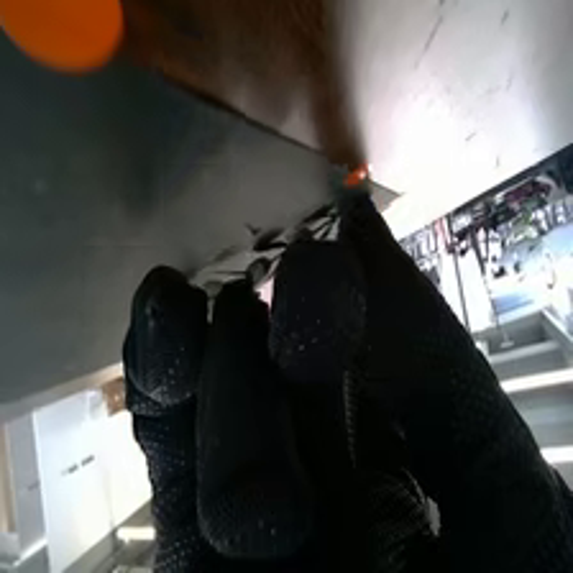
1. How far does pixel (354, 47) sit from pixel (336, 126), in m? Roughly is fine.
Approximately 0.02 metres.
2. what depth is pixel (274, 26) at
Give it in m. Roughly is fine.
Depth: 0.05 metres.
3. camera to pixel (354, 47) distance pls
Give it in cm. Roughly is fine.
Its depth is about 6 centimetres.
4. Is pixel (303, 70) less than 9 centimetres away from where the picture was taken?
Yes
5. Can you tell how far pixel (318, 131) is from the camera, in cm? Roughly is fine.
Depth: 9 centimetres.
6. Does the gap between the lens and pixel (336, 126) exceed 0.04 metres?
Yes
